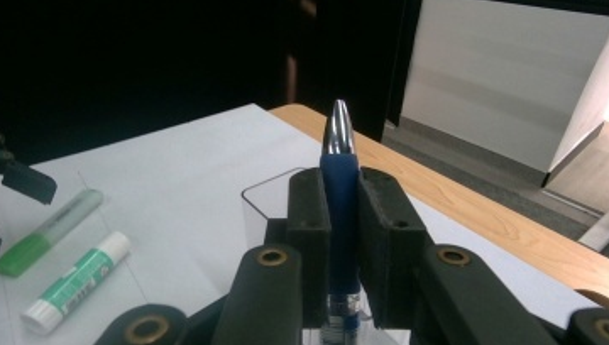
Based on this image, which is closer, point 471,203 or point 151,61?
point 471,203

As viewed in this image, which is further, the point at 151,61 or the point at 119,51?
the point at 151,61

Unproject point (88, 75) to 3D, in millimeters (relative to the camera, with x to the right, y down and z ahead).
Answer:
(-641, -289, 1098)

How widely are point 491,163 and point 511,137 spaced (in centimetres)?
14.8

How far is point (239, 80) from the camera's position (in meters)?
1.453

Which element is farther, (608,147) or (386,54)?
(608,147)

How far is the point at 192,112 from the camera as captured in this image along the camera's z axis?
4.524 ft

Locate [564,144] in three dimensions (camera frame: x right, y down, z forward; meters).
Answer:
(1.086, -0.116, 1.519)

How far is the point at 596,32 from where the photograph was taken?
125.1cm

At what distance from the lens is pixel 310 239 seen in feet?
0.248

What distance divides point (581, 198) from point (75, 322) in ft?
5.840

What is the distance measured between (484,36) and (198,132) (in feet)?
4.652

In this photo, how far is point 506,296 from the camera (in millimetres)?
58

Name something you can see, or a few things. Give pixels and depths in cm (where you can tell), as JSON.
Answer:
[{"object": "organizer", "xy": [273, 202], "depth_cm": 28.6}, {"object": "pen", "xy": [339, 230]}]

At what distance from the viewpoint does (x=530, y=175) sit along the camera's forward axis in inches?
61.91

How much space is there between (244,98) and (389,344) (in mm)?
1340

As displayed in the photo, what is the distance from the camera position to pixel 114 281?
0.325 metres

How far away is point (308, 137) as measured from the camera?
55.9cm
